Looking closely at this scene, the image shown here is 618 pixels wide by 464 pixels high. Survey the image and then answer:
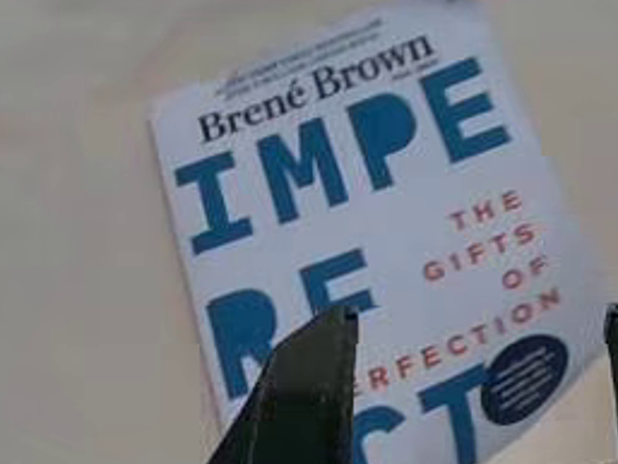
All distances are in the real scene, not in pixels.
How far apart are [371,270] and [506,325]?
53mm

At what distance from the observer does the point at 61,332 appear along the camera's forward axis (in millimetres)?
379

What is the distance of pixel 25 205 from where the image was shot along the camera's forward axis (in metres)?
0.406

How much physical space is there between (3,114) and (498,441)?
249 millimetres

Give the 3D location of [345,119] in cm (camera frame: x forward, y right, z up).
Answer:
(39.0, 1.5, 4.5)

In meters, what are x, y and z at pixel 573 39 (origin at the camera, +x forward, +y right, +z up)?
(0.424, 0.118, 0.085)

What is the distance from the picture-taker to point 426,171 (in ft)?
1.223

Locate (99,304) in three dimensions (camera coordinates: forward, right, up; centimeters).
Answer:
(38.1, -7.9, -2.8)

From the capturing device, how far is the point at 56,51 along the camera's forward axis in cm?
44.1

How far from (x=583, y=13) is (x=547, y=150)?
3.05 inches

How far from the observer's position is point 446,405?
333mm

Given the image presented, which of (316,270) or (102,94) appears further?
(102,94)

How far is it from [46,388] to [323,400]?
30.4 centimetres

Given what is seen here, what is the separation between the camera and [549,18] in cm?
43.1

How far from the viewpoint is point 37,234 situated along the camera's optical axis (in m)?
0.399

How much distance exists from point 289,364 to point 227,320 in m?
0.274

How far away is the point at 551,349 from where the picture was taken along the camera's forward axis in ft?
1.115

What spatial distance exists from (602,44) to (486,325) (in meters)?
0.155

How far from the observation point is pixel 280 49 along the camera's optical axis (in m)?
0.412
